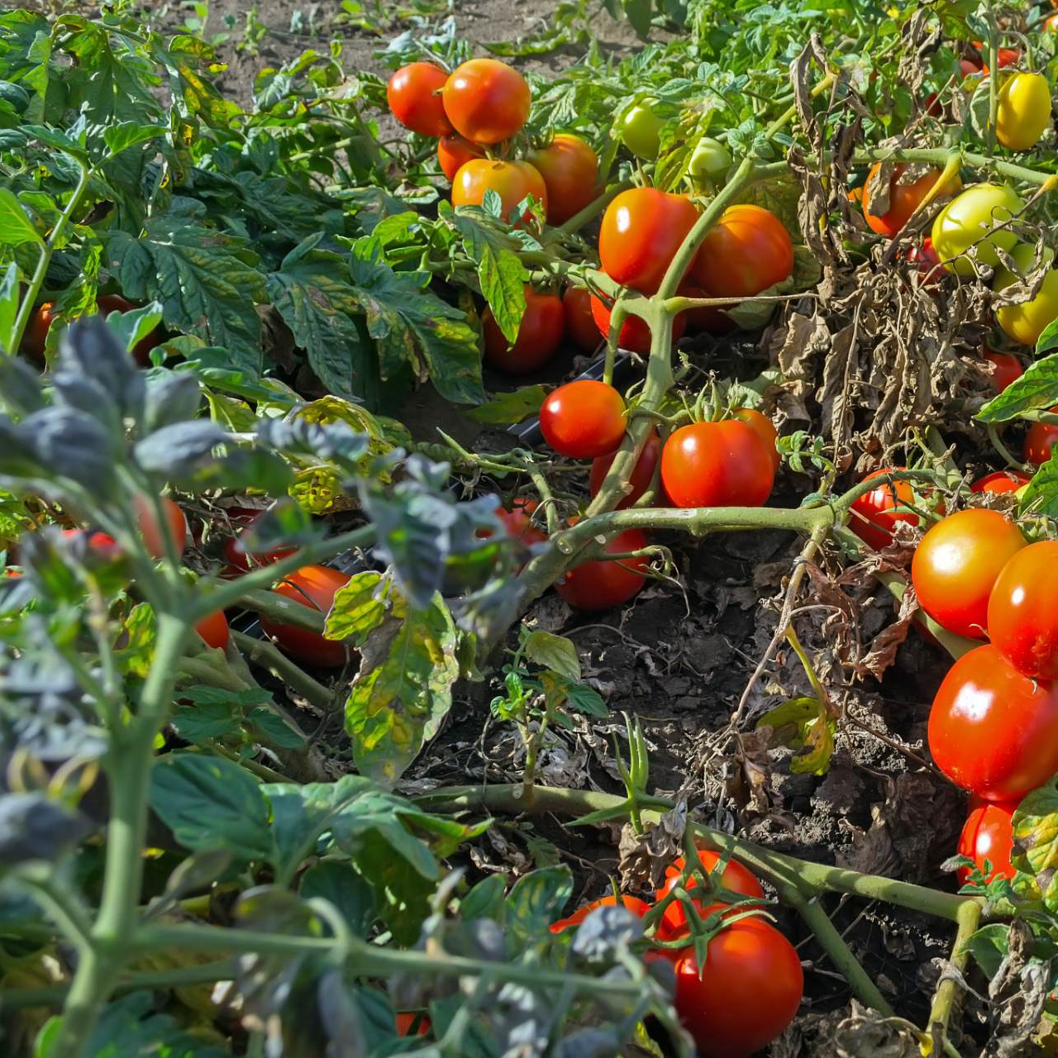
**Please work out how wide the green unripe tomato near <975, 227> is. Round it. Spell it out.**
two inches

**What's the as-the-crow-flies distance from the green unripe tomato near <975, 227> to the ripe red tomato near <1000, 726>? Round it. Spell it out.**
fourteen inches

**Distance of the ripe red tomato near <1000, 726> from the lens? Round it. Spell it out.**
twenty-nine inches

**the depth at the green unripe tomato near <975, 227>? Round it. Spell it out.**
thirty-eight inches

